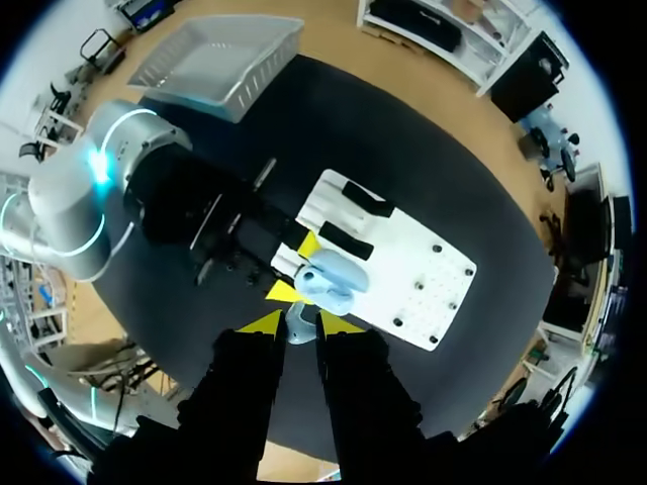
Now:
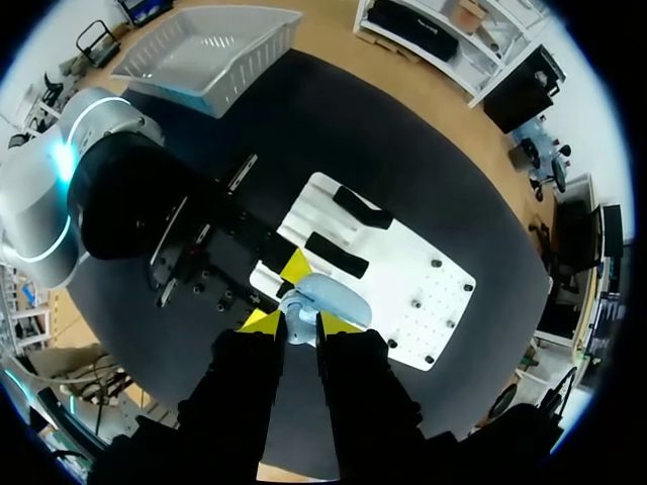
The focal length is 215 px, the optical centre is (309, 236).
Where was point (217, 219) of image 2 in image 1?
[246, 211]
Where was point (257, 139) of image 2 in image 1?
[274, 142]
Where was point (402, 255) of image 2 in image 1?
[405, 240]
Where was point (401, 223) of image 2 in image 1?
[403, 212]
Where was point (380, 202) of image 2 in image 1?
[384, 194]
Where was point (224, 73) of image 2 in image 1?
[240, 84]
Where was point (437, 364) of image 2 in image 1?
[441, 345]
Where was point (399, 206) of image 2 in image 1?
[401, 197]
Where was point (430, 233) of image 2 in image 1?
[431, 221]
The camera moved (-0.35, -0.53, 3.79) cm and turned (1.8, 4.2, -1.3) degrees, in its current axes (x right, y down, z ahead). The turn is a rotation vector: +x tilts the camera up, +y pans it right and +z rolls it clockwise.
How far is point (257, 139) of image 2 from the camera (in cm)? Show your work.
In image 1: (274, 142)
Lens distortion: too large to triangulate
Estimated depth ≈ 26.1 cm
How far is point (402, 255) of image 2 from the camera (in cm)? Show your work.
In image 1: (405, 240)
Lens distortion: too large to triangulate
Estimated depth ≈ 25.3 cm
